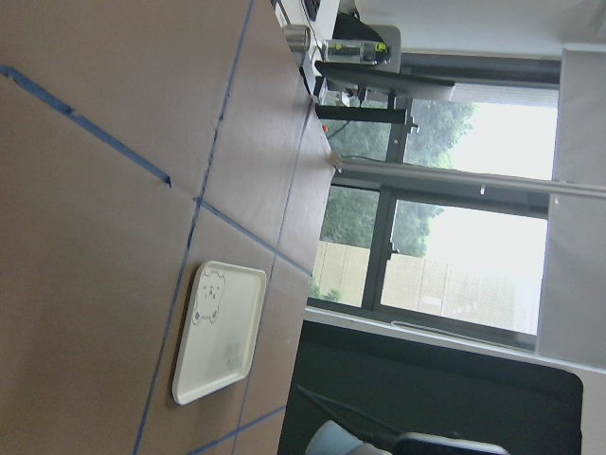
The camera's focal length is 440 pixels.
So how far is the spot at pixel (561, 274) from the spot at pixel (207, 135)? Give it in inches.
85.0 inches
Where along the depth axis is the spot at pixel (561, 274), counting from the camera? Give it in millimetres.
2219 millimetres
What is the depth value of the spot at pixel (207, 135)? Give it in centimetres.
66.0 centimetres
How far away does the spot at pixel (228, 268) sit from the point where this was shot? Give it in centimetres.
79.5 centimetres
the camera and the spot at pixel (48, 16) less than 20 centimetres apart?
no
